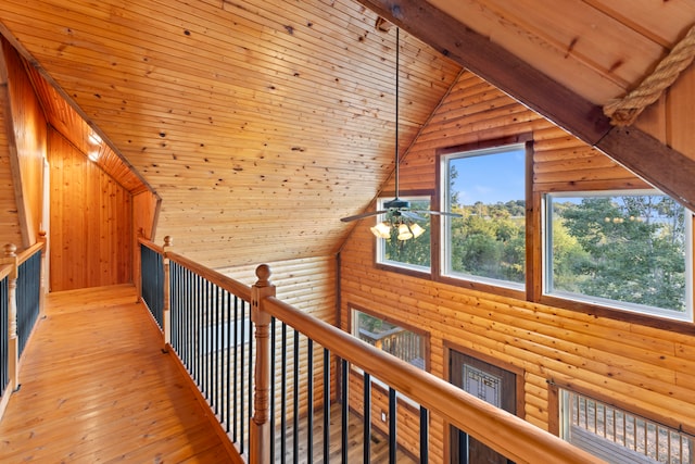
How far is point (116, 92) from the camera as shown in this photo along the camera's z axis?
2.87 m

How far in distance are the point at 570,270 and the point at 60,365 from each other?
4789 millimetres

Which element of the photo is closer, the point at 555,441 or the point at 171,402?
the point at 555,441

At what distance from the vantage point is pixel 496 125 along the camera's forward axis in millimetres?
3936

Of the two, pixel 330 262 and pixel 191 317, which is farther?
pixel 330 262

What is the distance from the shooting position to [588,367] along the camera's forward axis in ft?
10.8

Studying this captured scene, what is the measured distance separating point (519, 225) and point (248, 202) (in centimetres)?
342

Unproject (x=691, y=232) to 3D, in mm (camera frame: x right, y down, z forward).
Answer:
(2855, 0, 2801)

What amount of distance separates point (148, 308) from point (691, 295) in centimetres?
553

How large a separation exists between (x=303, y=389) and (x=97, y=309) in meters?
3.39

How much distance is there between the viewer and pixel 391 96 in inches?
158

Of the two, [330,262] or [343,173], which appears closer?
[343,173]

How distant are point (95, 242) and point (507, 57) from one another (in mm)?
7249

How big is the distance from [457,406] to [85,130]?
18.2ft

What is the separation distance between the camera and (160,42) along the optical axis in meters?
2.68

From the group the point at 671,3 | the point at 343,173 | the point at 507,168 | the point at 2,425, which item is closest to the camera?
the point at 671,3

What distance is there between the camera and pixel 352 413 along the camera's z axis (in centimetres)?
571

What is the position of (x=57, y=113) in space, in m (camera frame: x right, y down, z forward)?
(-3.98, -1.62, 4.62)

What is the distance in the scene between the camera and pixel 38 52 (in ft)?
8.00

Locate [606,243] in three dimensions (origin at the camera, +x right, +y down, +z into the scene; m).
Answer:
(2.50, 0.12, 3.26)

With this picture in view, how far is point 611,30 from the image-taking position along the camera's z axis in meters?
0.63

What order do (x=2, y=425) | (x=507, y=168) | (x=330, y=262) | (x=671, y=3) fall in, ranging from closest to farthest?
1. (x=671, y=3)
2. (x=2, y=425)
3. (x=507, y=168)
4. (x=330, y=262)

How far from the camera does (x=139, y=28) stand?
2547 mm
